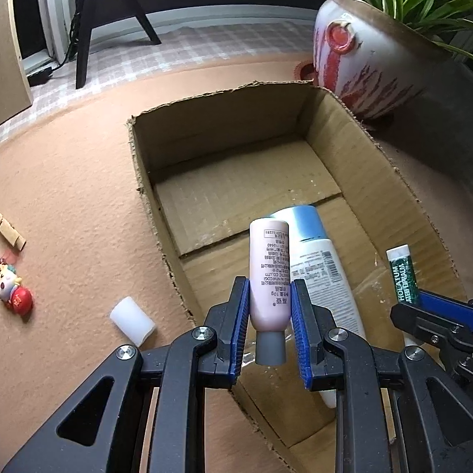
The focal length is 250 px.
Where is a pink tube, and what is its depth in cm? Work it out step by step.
Pixel: (268, 266)
Endpoints: (249, 292), (289, 291)
Size in pixels = sqrt((289 - 249)**2 + (292 - 291)**2) = 40 px
Physical size ~ 1.8 cm
Depth = focal length * physical size / size in pixels = 250 * 1.8 / 40 = 11.2 cm
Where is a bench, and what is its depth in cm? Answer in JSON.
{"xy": [74, 205], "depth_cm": 17.0}
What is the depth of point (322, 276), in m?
0.16
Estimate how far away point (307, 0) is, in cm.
43.7
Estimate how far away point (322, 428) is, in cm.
13.7
